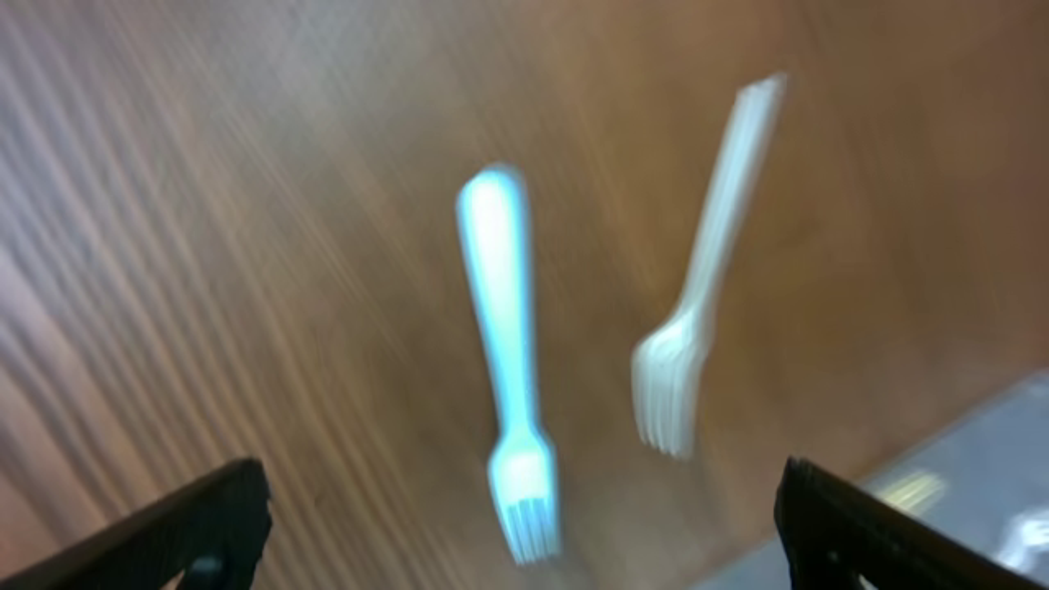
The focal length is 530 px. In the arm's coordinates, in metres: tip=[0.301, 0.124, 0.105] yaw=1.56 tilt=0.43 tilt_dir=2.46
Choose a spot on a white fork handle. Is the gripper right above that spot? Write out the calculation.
White fork handle: at (494, 197)
Where the gripper would land: (438, 346)
Gap right in the picture ≈ 0.022 m
Gap up in the picture ≈ 0.058 m
Picture right, in the arm's axes = (cos(yaw), sin(yaw)) = (cos(1.56), sin(1.56)) = (0.011, 1.000)
Picture up, in the arm's axes = (-sin(yaw), cos(yaw)) = (-1.000, 0.011)
Move = gap right × picture right + gap up × picture up = 0.022 × (0.011, 1.000) + 0.058 × (-1.000, 0.011) = (-0.058, 0.023) m
Target = tip + move = (0.301, 0.124) + (-0.058, 0.023) = (0.243, 0.147) m
Distance to move = √((-0.058)² + 0.023²) = 0.062 m
Lined up (within 0.02 m)? 0.062 ≥ 0.02, so no
